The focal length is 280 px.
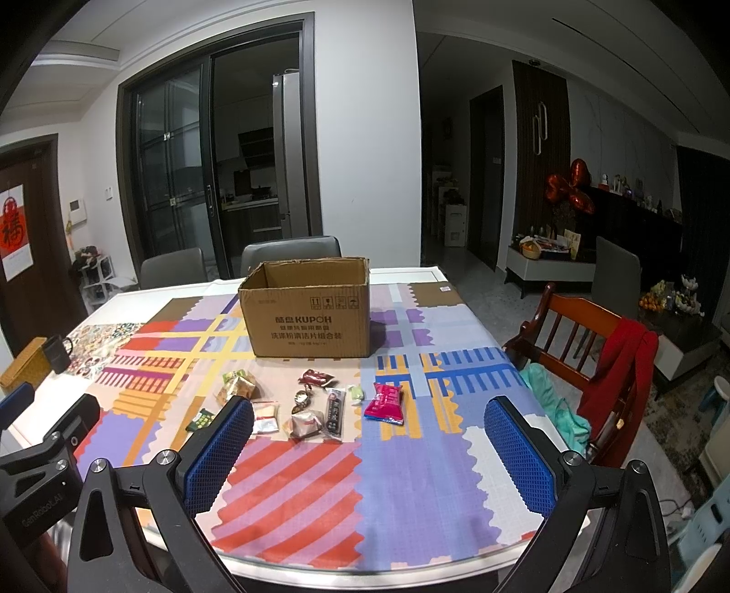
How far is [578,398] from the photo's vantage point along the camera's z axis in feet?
3.999

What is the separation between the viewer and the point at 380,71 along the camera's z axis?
3.810 feet

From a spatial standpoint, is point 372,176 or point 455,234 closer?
point 372,176

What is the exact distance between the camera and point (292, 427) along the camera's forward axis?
355 mm

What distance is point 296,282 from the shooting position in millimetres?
608

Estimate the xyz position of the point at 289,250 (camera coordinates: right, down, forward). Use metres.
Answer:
(-0.286, -0.230, 0.969)

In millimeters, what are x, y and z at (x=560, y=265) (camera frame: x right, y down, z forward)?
(1758, -449, 2135)

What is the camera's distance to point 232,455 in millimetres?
84

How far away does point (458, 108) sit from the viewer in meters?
3.006

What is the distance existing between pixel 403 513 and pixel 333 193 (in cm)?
158.8

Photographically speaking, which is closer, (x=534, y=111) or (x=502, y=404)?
(x=502, y=404)

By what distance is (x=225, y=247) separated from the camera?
5.764 ft

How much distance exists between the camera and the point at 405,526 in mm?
250

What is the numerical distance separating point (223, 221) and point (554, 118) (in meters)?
3.056

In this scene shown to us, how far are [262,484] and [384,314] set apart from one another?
0.472 meters

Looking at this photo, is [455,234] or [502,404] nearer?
[502,404]

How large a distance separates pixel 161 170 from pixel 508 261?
3.120m

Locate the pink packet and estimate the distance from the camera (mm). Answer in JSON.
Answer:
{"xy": [384, 402], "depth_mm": 397}
